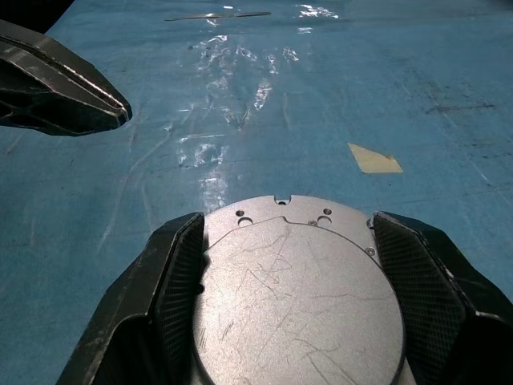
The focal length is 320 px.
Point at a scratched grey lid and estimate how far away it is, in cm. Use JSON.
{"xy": [298, 306], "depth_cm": 8.1}
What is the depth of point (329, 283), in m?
0.085
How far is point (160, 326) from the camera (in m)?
0.063
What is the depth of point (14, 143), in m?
0.202
